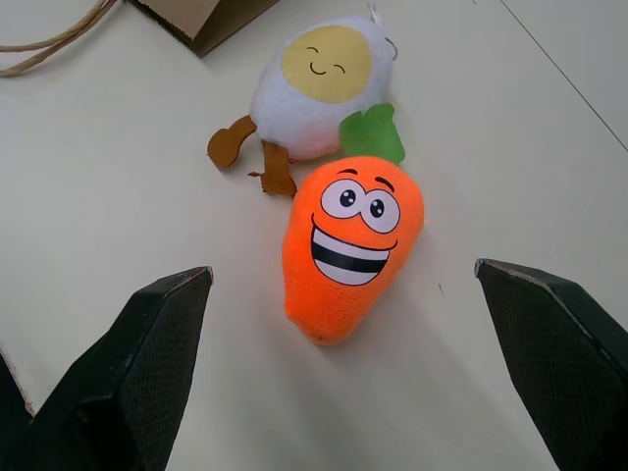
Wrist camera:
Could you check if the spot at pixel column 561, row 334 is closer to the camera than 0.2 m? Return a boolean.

True

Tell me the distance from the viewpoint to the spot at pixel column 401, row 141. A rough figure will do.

0.24 m

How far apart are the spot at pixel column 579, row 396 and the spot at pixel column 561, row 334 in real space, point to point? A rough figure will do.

0.01 m

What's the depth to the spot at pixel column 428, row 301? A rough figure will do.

0.21 m

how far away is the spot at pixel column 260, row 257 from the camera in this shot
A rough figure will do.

0.21 m

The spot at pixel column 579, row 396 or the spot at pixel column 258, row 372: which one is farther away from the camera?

The spot at pixel column 258, row 372

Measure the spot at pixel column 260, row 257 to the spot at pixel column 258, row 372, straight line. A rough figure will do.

0.06 m

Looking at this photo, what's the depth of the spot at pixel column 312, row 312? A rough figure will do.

0.17 m

